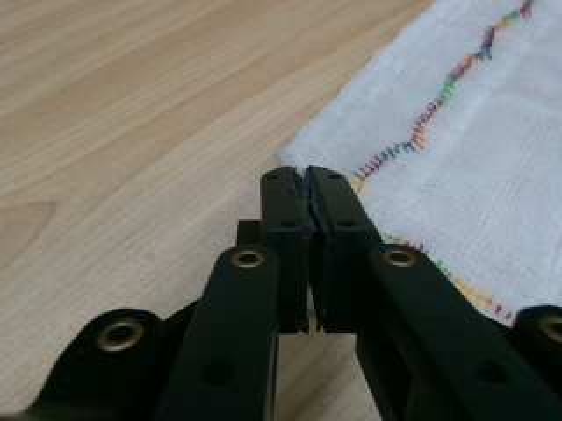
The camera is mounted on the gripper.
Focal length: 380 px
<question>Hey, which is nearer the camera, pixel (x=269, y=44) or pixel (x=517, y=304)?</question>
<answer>pixel (x=517, y=304)</answer>
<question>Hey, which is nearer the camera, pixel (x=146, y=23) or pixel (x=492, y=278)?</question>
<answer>pixel (x=492, y=278)</answer>
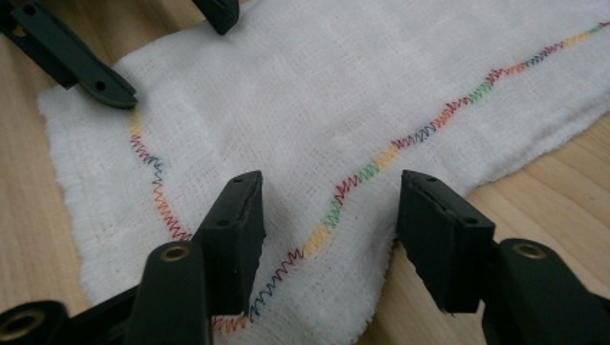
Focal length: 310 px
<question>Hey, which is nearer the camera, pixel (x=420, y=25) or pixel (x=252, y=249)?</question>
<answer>pixel (x=252, y=249)</answer>
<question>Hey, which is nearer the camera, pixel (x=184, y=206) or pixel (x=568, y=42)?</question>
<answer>pixel (x=184, y=206)</answer>
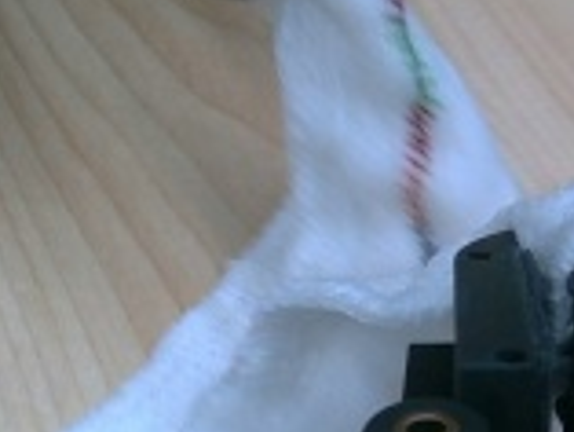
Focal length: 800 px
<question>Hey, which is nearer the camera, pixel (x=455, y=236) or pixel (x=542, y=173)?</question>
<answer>pixel (x=455, y=236)</answer>
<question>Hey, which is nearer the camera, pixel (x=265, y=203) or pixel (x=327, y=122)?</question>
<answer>pixel (x=327, y=122)</answer>
